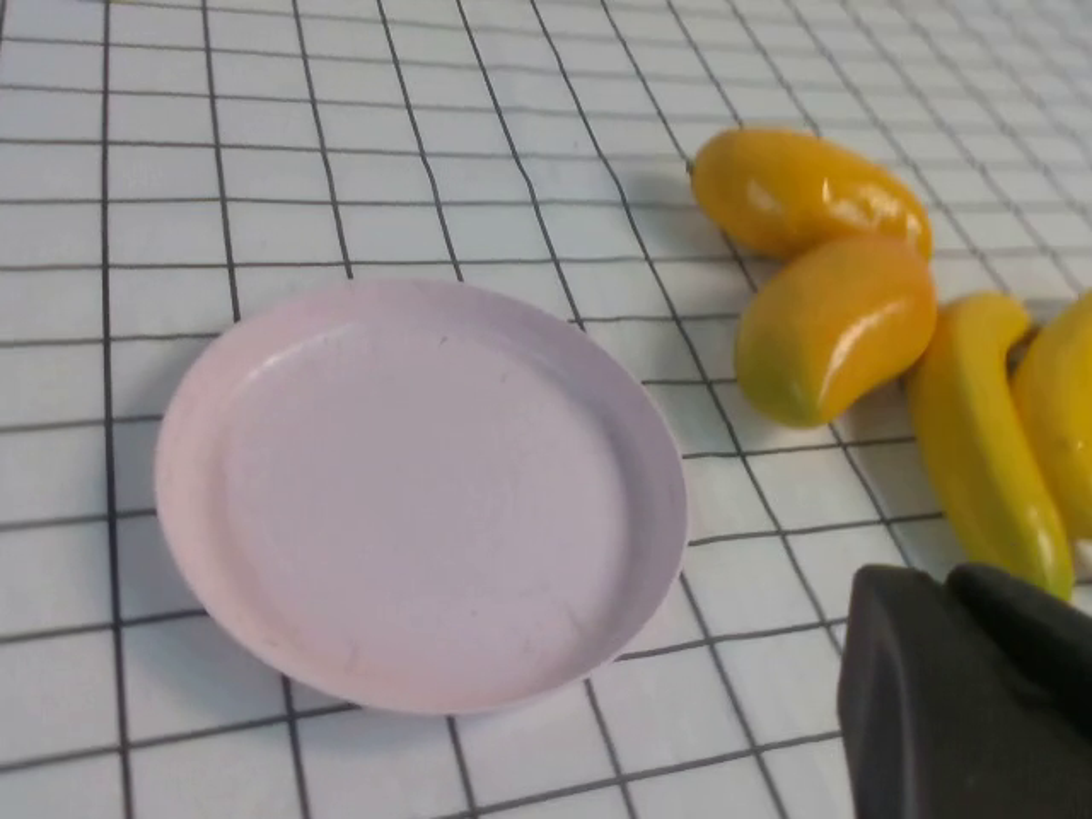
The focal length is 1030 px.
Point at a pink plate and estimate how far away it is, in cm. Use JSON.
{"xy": [417, 493], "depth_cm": 38.0}
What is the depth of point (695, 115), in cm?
59.1
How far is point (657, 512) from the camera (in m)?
0.388
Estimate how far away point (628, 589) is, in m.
0.369
